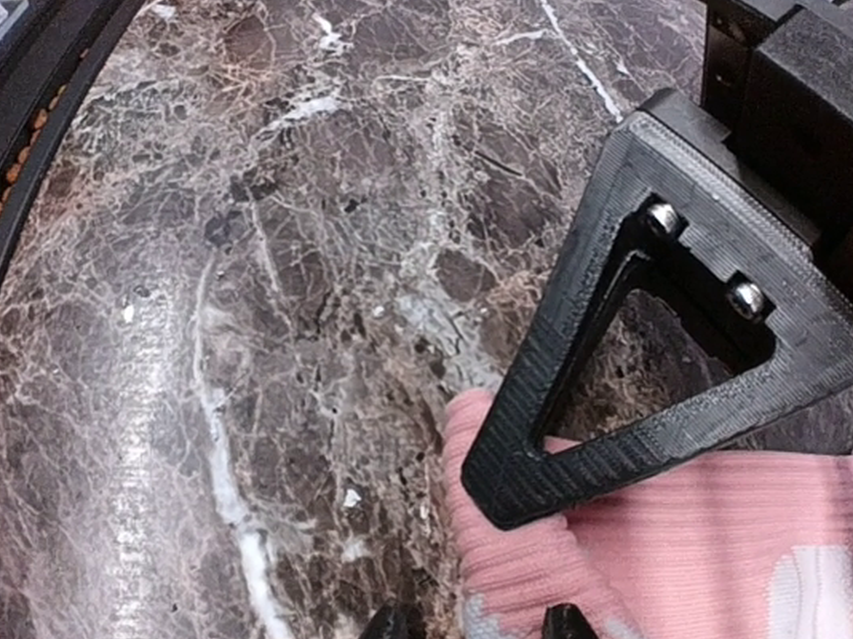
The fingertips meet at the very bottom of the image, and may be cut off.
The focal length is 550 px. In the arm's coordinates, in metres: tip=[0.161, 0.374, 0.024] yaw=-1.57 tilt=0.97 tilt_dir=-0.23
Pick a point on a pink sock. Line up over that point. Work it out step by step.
Pink sock: pixel (743, 585)
Spot straight below the gripper: (464, 631)
Error right in the picture ≈ 0.070 m
Error up in the picture ≈ 0.006 m
Picture right, in the arm's axes = (cos(yaw), sin(yaw)) = (cos(-1.57), sin(-1.57)) = (0.001, -1.000)
Picture up, in the arm's axes = (-sin(yaw), cos(yaw)) = (1.000, 0.001)
Move = error right × picture right + error up × picture up = 0.070 × (0.001, -1.000) + 0.006 × (1.000, 0.001) = (0.006, -0.070) m
Goal = tip + move = (0.161, 0.374) + (0.006, -0.070) = (0.167, 0.304) m
Length of the move = √(0.006² + (-0.070)²) = 0.070 m
Lined up before moving (within 0.02 m)? 0.070 ≥ 0.02, so no
